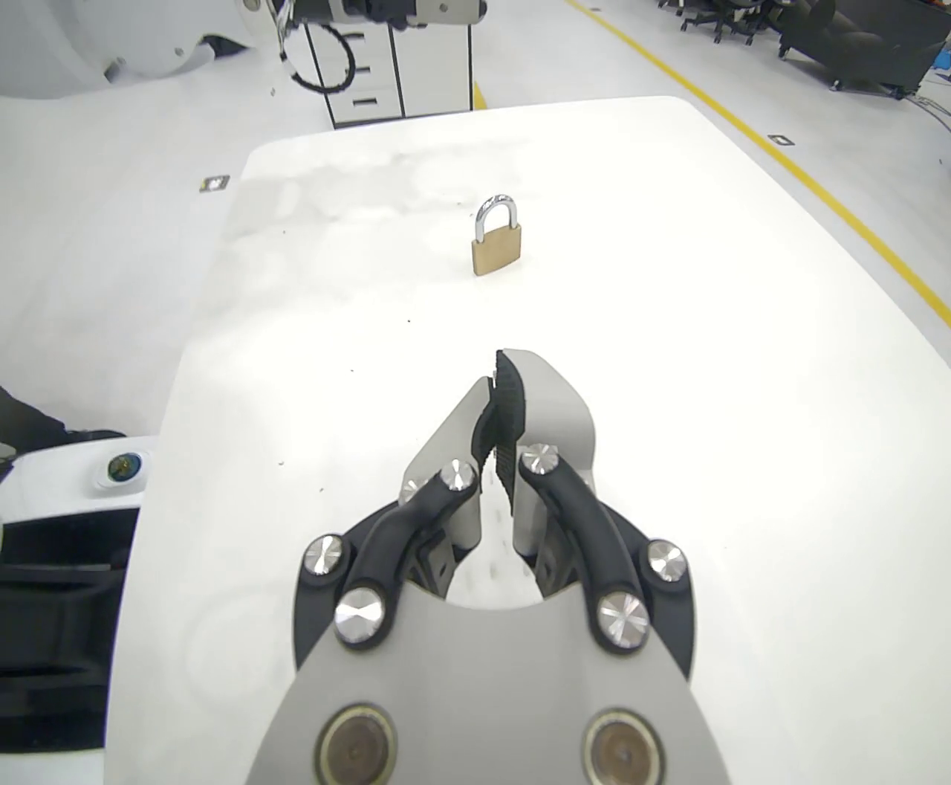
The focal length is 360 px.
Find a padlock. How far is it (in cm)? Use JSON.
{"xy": [496, 249], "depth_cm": 29.6}
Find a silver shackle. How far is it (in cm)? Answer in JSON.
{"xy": [496, 200], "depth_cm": 26.8}
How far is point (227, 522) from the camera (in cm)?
19.8
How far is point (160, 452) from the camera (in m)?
0.224
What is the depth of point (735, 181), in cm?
37.3
